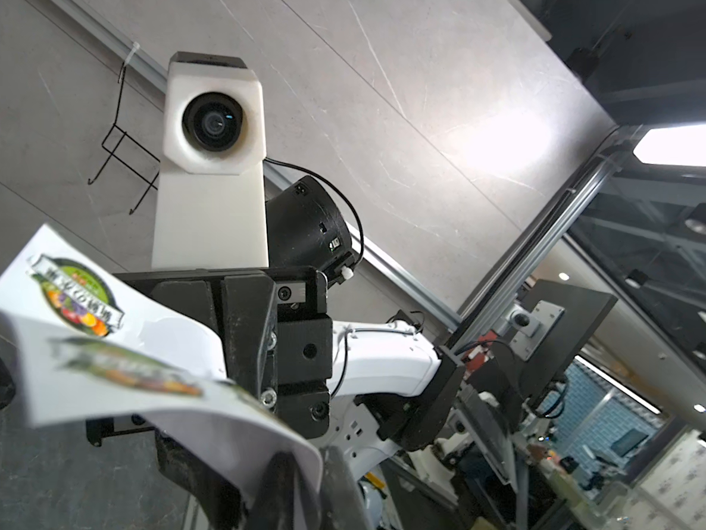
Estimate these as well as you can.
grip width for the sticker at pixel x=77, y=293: 1.2 cm.
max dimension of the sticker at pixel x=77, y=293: 1.9 cm.
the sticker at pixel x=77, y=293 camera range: 8.2 cm.
